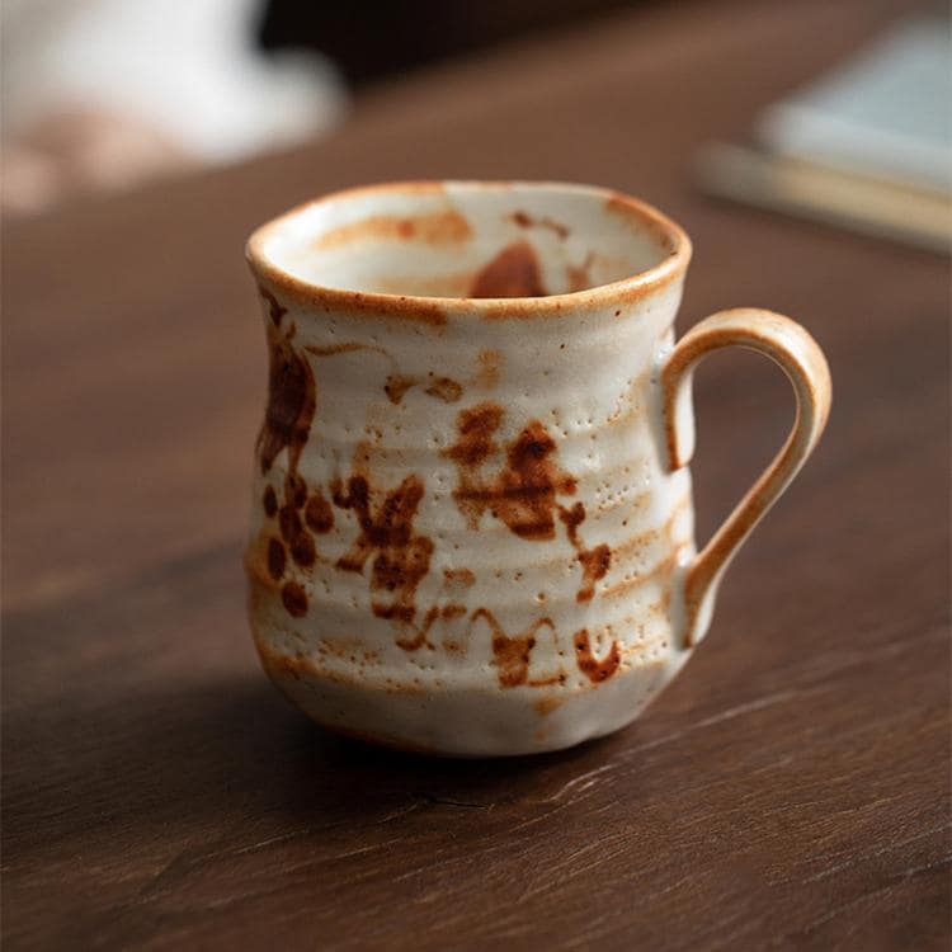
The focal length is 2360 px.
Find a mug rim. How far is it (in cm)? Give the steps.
Pixel: (477, 305)
Edges: (249, 263), (691, 251)
Apparent size = √((691 − 249)² + (263 − 251)²) = 442 px
Physical size ≈ 8.0 cm
Distance = focal length × physical size ÷ apparent size = 2360 × 8.0 ÷ 442 = 42.7 cm
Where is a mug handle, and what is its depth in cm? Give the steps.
Pixel: (782, 465)
Edges: (696, 642), (764, 312)
Apparent size = √((764 − 696)² + (642 − 312)²) = 337 px
Physical size ≈ 6.3 cm
Distance = focal length × physical size ÷ apparent size = 2360 × 6.3 ÷ 337 = 44.1 cm
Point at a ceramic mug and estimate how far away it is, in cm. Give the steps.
Pixel: (490, 461)
Edges: (455, 750), (521, 187)
Apparent size = √((521 − 455)² + (750 − 187)²) = 567 px
Physical size ≈ 10.6 cm
Distance = focal length × physical size ÷ apparent size = 2360 × 10.6 ÷ 567 = 44.1 cm
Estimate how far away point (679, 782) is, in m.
0.46
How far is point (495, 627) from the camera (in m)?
0.43
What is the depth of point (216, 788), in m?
0.46
